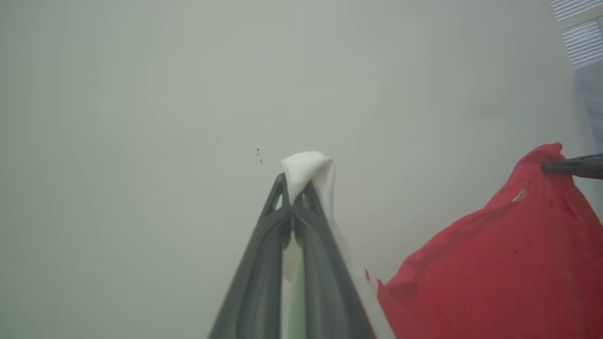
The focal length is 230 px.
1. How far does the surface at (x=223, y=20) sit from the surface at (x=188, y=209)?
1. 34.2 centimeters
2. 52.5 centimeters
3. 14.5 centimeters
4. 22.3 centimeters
1
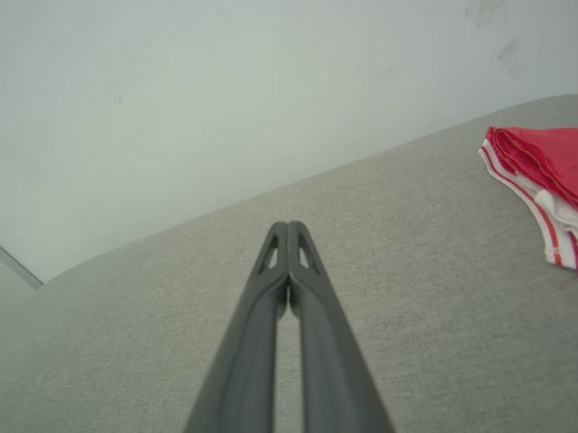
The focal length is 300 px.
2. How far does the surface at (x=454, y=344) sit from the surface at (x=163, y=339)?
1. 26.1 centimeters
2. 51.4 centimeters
1
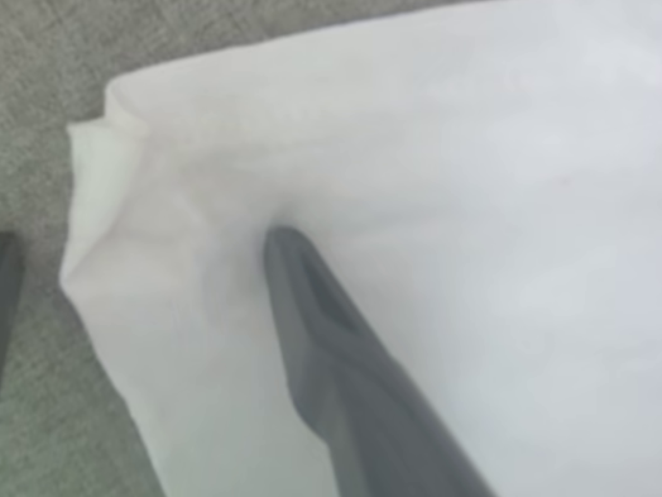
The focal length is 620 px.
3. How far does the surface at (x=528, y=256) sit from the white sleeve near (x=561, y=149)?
1.9 centimeters
